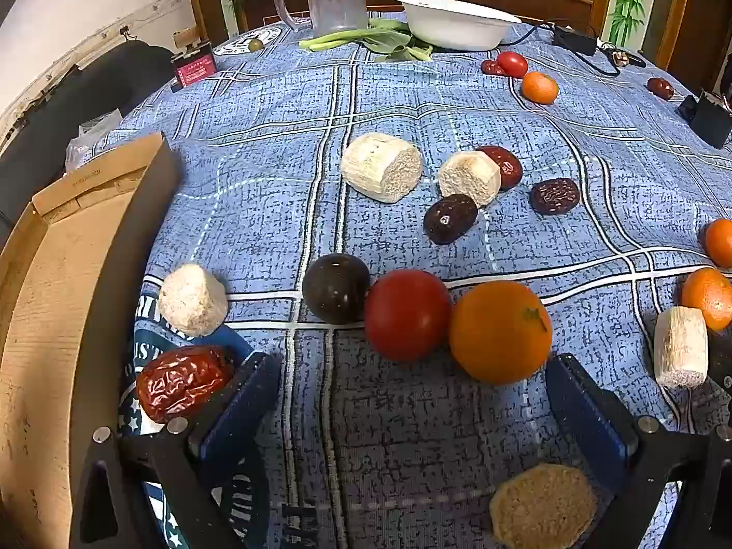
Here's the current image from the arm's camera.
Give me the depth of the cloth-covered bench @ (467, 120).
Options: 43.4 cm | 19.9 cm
19.9 cm
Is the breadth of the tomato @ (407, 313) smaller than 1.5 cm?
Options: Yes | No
No
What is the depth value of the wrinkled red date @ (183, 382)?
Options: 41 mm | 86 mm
86 mm
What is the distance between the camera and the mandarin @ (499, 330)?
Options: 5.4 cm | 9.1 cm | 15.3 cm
9.1 cm
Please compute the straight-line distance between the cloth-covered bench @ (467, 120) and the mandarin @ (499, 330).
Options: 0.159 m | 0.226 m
0.159 m
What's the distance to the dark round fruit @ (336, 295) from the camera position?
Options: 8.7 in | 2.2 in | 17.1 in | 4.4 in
4.4 in
